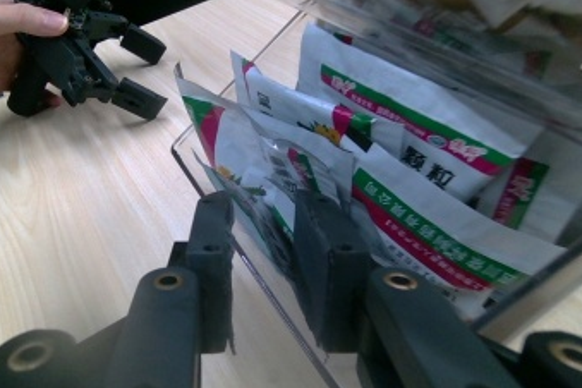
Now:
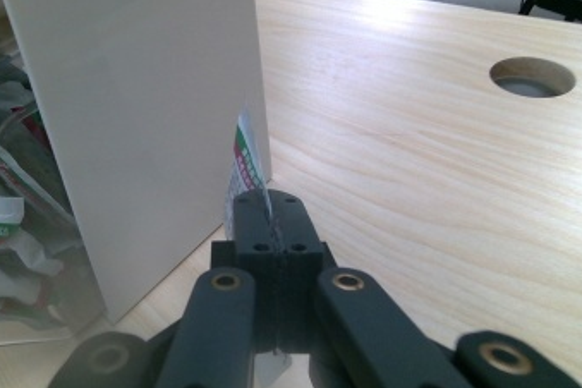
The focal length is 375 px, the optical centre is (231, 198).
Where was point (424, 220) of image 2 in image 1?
out of view
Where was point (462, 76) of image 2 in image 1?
out of view
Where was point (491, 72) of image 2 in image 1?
out of view
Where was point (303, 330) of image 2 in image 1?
on the gripper
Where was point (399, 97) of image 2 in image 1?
out of view
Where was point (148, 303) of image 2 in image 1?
hidden
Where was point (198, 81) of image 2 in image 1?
out of view
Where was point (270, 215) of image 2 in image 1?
moved
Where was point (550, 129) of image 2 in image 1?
out of view
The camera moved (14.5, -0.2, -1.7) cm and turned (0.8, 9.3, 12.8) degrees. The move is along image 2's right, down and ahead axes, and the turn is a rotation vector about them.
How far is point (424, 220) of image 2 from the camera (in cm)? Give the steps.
Match in image 1: out of view, so can't triangulate
Depth by eye: about 20.4 cm
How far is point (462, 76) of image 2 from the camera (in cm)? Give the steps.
Match in image 1: out of view, so can't triangulate
Depth by eye: about 27.3 cm
